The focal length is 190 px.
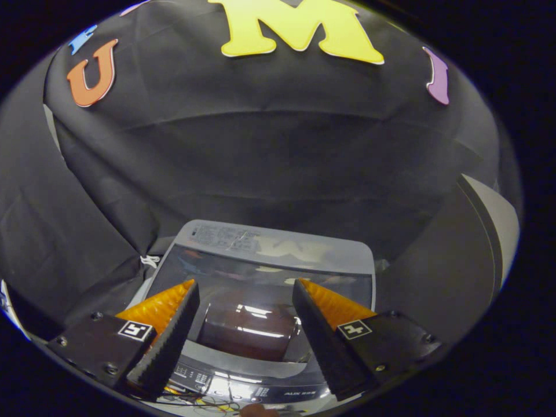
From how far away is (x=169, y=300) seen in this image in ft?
0.314

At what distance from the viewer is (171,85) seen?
19.1 centimetres

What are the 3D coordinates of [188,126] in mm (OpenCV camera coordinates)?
(-145, -162, 260)

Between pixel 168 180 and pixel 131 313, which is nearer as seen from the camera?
pixel 131 313

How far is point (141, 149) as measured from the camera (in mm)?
292

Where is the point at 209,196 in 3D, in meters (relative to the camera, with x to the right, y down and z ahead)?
(-0.149, -0.030, 0.388)

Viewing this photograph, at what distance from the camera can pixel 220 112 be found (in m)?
0.242

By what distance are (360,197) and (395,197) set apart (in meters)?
0.089

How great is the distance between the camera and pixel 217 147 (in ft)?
0.968

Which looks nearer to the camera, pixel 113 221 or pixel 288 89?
pixel 288 89

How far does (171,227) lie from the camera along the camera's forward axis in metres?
0.491

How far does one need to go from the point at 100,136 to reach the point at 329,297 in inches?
20.97

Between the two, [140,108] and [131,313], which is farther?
[140,108]

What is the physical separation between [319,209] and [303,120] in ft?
0.698

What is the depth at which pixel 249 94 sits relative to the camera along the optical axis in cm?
21.7

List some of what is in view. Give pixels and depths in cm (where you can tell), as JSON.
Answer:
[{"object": "control panel", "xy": [242, 382]}, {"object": "black cloth booth wall", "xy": [248, 168], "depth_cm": 32.7}, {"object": "grey top-loading washing machine", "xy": [272, 347]}]

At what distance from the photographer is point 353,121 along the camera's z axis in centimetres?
24.4

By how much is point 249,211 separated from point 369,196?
0.264 m
